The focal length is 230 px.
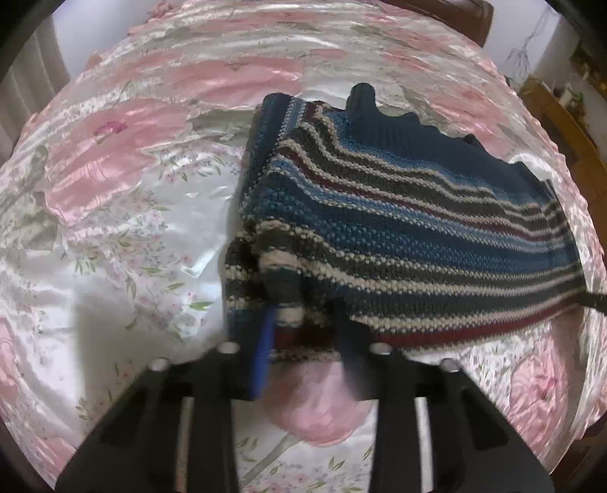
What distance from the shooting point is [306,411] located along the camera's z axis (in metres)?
0.112

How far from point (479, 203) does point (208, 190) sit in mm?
247

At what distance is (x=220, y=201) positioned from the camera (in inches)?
6.45

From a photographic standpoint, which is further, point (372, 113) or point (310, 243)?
point (372, 113)

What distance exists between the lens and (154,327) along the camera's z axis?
0.370 feet

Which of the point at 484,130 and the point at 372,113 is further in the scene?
the point at 484,130

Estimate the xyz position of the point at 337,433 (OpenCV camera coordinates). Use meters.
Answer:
(0.020, 0.111, 0.107)

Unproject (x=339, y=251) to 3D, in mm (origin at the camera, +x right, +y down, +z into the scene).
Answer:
(21, 1, 140)

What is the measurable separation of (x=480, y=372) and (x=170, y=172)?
0.997 ft

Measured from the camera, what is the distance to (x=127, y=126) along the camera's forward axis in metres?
0.177

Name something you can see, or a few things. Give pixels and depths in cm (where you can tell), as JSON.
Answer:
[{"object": "striped knit sweater", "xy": [398, 228], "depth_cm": 15.5}, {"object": "wooden headboard", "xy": [455, 11]}]

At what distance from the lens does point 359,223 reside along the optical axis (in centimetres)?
15.1

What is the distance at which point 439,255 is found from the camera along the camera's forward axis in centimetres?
15.2

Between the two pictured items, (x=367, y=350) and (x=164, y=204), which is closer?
(x=367, y=350)

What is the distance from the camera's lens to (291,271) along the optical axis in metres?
0.119

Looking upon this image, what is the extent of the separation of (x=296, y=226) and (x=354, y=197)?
56 millimetres

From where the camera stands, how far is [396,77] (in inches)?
13.03

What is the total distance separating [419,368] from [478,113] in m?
0.568
